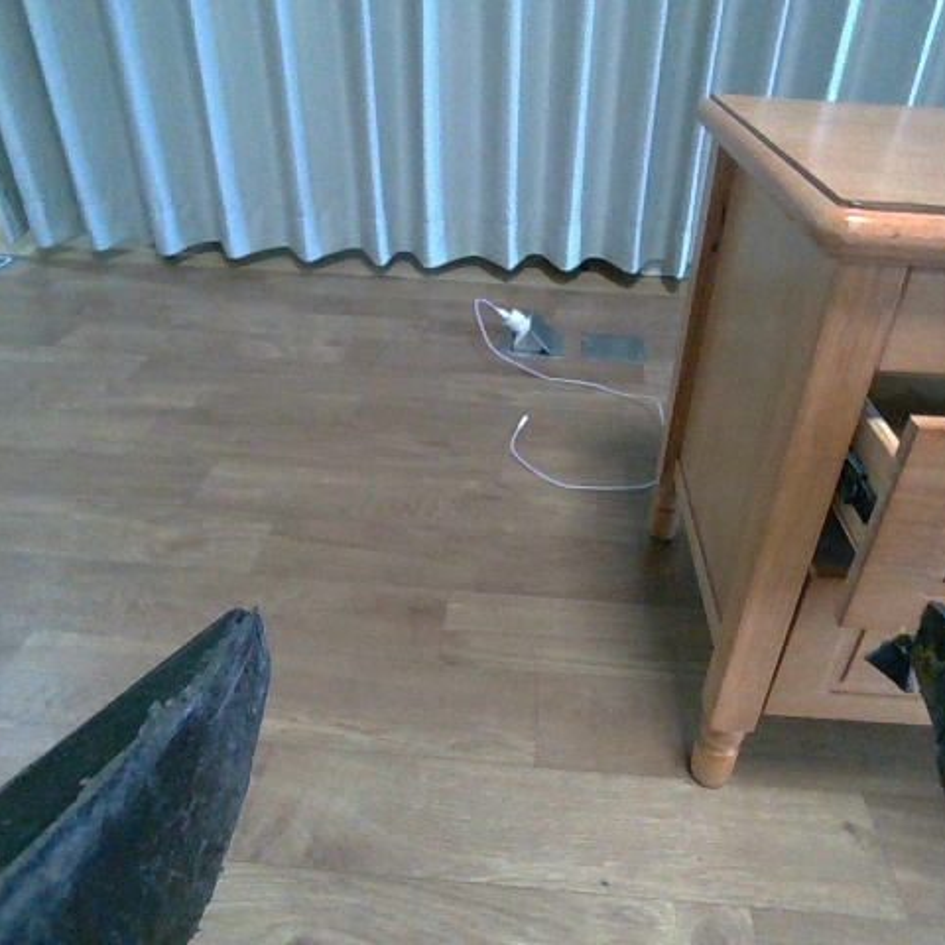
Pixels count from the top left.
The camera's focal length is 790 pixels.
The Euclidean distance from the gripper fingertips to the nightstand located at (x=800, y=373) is 40.7 centimeters.
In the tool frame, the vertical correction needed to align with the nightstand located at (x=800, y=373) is 10.5 centimeters down.
